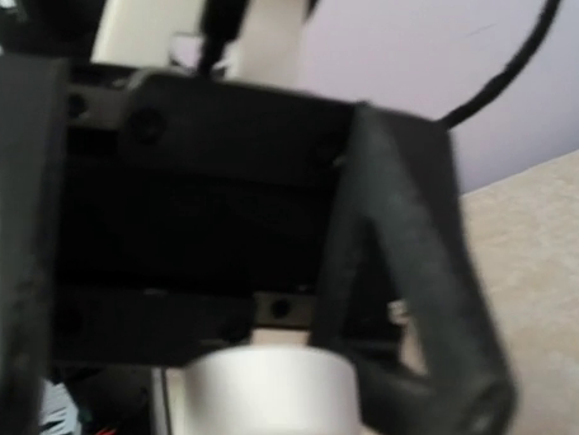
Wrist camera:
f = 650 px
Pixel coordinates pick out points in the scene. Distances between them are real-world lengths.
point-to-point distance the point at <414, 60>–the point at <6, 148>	720 mm
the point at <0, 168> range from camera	86 mm
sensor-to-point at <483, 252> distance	648 mm
